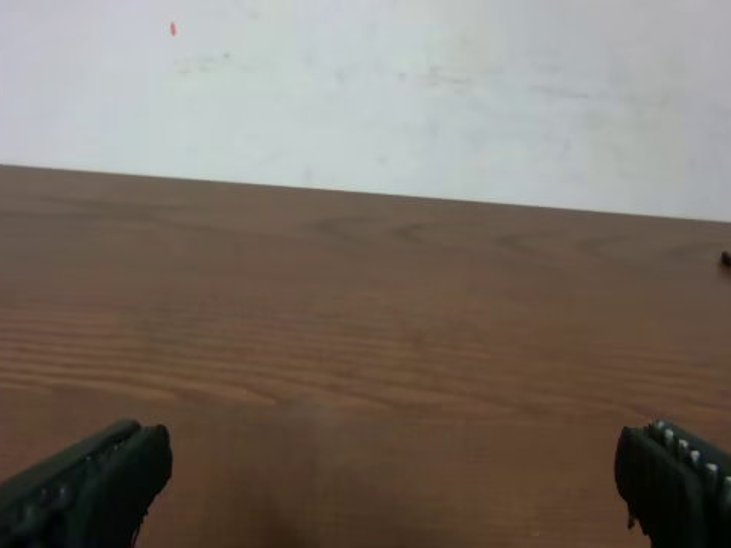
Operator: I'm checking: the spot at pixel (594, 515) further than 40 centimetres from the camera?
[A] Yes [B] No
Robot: B
